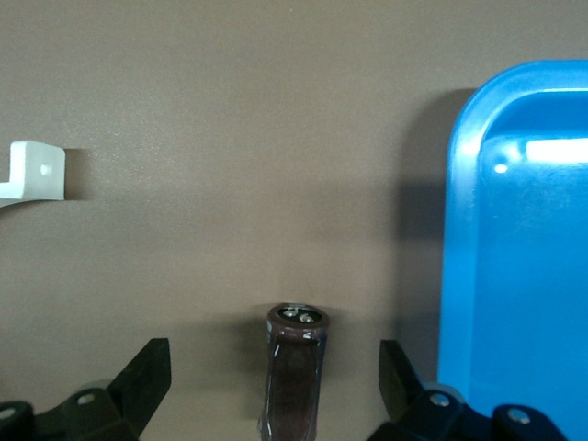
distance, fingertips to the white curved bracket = 13.8 cm.
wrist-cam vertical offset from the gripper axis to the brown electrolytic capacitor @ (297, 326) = Up by 1.7 cm.
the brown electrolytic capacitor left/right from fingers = Right by 1.0 cm.
